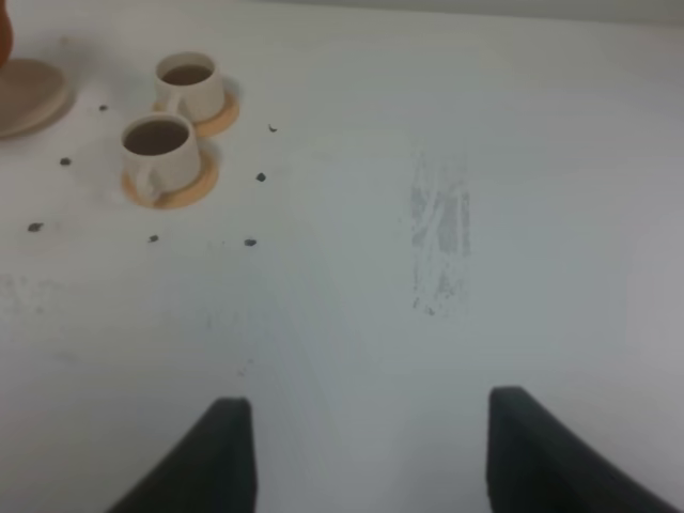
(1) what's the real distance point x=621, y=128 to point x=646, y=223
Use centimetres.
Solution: about 11.7 cm
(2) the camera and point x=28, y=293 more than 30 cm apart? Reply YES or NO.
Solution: YES
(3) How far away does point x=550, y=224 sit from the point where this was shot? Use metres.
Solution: about 0.483 m
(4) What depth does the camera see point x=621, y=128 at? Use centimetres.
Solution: about 56.3 cm
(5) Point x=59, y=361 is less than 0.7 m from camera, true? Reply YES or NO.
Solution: YES
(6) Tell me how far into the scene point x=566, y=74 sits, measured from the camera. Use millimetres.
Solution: about 618 mm
